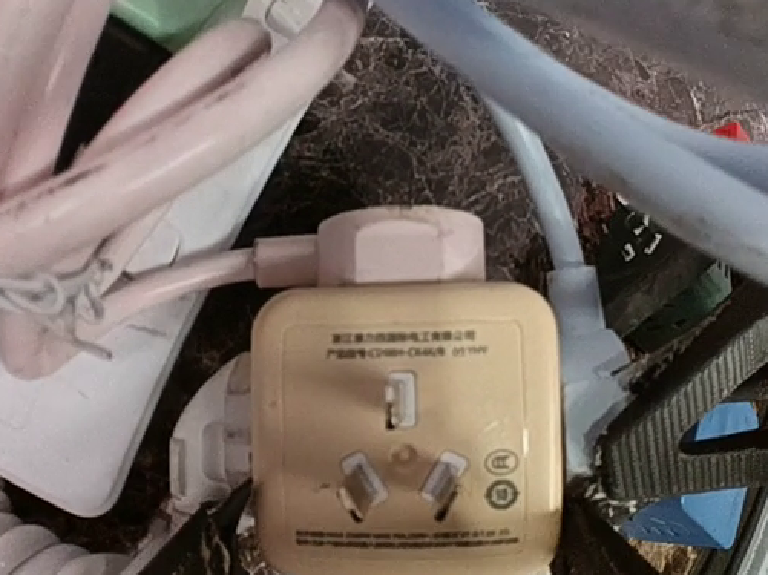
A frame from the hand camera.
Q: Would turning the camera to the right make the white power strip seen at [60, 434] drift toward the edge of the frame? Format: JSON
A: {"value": "yes"}
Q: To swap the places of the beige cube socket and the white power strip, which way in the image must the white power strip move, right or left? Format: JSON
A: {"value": "right"}
